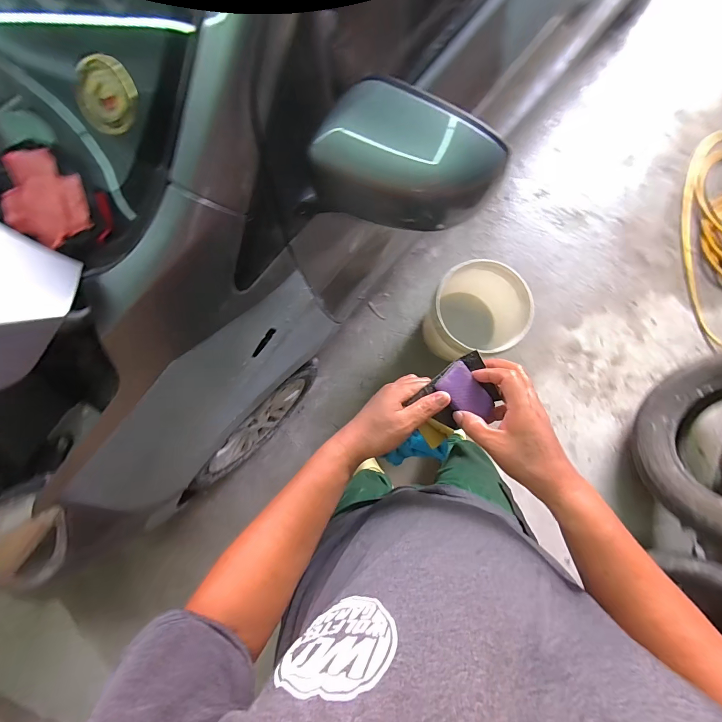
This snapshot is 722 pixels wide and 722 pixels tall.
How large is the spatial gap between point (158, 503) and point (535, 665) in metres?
0.83

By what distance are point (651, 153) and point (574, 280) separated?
0.74 m

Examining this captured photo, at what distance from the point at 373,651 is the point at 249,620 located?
181 mm

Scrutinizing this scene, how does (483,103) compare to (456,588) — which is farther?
(483,103)

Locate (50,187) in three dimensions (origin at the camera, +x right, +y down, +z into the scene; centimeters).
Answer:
(-40.8, -22.8, 45.3)

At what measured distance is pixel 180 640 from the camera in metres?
0.28

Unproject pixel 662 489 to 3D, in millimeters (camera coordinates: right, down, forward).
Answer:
(1032, 440, 1177)

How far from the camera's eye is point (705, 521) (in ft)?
3.46

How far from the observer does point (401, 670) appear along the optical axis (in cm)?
20.5

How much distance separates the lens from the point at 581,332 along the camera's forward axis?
1.47 meters

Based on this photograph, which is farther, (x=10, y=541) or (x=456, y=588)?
(x=10, y=541)

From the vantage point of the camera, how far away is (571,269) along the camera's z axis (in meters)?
1.51

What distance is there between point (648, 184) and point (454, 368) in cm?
185.4

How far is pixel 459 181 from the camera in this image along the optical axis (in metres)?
0.45

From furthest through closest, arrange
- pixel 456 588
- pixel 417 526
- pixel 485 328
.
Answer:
1. pixel 485 328
2. pixel 417 526
3. pixel 456 588

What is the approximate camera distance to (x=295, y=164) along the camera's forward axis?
478mm

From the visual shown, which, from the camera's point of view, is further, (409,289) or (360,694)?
(409,289)

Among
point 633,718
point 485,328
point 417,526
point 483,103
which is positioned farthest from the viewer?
point 485,328

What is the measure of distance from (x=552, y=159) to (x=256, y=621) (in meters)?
1.97

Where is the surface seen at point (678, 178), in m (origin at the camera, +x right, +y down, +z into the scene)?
(1.431, -0.824, 1.551)

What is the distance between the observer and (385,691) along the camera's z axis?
0.632 feet

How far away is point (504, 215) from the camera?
5.047 ft

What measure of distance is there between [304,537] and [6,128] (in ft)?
2.12
